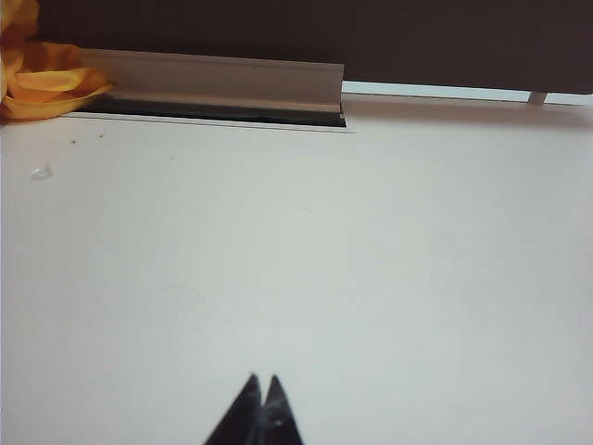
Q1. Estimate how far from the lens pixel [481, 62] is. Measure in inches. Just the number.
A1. 24.4

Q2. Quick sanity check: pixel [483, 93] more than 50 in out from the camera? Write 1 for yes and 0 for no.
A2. 0

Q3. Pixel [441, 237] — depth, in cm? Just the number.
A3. 35.8

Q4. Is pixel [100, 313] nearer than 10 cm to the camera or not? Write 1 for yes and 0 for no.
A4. 0

